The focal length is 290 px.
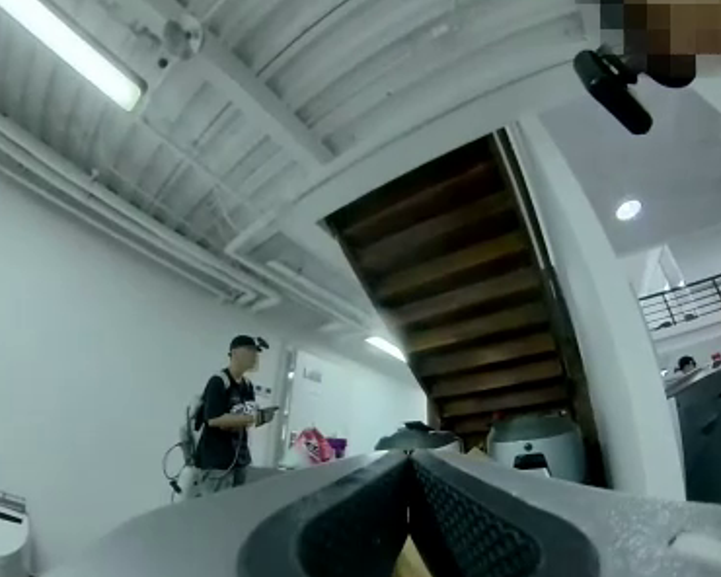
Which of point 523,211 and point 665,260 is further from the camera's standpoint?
point 665,260

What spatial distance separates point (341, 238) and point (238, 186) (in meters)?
0.897

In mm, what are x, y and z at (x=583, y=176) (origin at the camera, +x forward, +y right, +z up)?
(3775, 3538, 1891)

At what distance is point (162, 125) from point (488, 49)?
206.4 centimetres

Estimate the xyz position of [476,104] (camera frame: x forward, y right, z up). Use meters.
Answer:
(1.257, 0.545, 0.930)

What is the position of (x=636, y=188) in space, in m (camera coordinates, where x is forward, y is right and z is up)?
(3.693, 4.767, 1.874)

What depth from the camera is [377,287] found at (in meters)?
2.372

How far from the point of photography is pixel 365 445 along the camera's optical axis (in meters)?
3.643

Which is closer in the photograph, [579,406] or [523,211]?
[523,211]

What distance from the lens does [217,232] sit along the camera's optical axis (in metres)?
2.646

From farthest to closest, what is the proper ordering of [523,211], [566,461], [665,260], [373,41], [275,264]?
[665,260]
[275,264]
[523,211]
[373,41]
[566,461]

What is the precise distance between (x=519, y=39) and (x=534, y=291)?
1.564 meters

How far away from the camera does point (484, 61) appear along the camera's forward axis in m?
1.260

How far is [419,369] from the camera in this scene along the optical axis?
258.3 cm

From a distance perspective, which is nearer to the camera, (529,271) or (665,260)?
(529,271)

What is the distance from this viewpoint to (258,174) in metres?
2.077

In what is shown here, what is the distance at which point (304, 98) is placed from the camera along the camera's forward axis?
1.586 m

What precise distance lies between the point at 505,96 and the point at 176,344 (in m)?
2.957

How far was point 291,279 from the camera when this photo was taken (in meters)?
2.713

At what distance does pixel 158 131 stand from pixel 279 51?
87.5cm

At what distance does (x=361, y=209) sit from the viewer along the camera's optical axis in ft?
7.106

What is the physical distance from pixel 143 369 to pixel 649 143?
682.8cm

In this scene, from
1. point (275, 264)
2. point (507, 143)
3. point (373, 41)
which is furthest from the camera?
point (275, 264)
